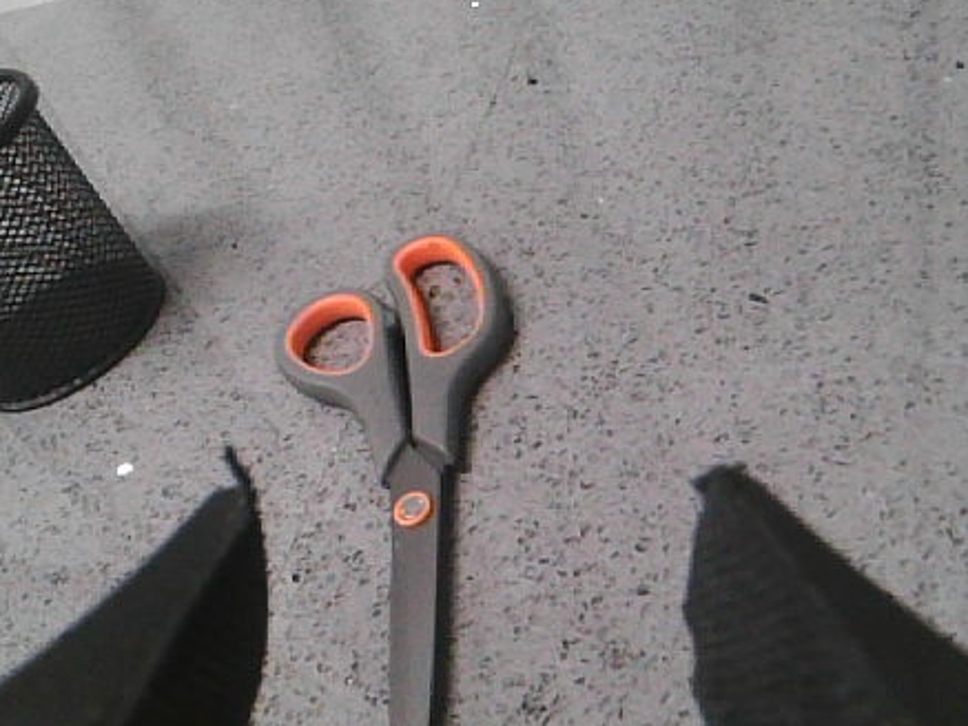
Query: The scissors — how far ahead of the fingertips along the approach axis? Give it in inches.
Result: ~7.7in
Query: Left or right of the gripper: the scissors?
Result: left
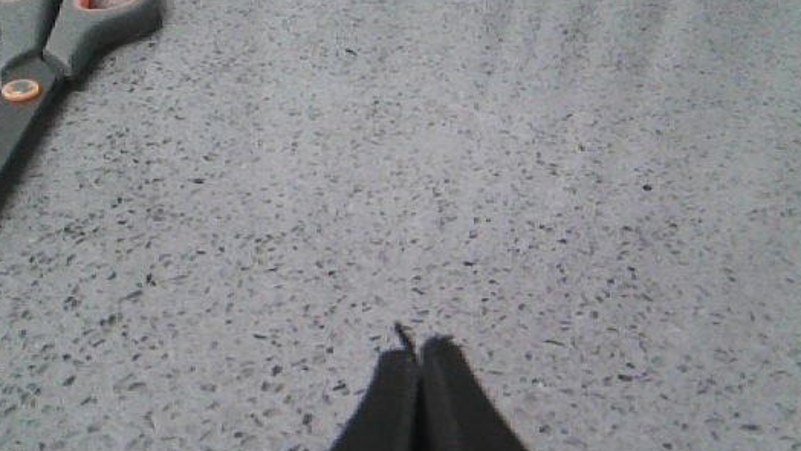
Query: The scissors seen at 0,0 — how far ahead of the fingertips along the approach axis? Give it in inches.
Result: ~7.5in
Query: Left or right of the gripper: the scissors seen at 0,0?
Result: left
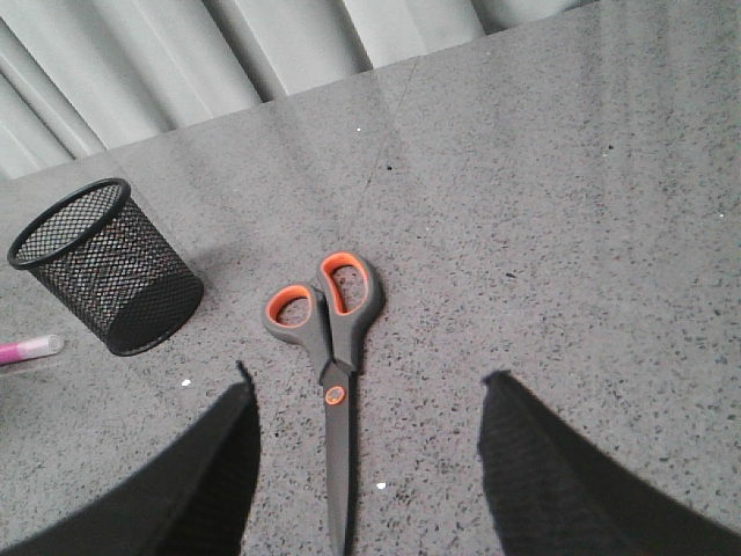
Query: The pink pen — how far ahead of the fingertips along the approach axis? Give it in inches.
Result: ~12.5in
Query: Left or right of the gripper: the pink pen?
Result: left
